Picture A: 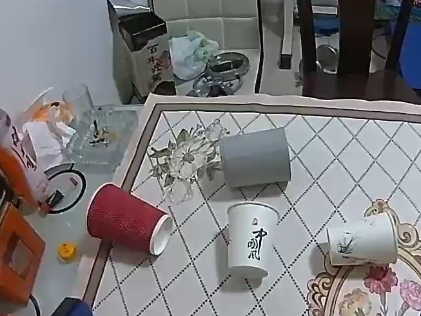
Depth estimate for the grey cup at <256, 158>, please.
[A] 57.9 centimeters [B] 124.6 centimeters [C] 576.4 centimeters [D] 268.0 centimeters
A

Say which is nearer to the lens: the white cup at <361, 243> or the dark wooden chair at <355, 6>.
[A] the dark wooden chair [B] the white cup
B

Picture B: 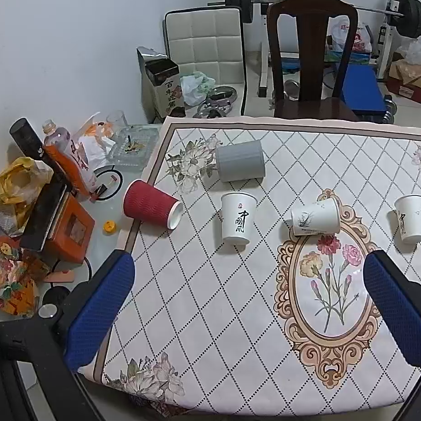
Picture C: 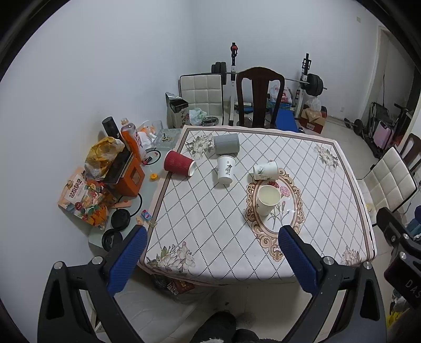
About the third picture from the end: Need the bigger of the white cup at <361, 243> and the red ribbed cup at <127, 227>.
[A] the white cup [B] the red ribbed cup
B

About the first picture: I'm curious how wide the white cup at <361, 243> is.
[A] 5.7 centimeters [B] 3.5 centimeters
A

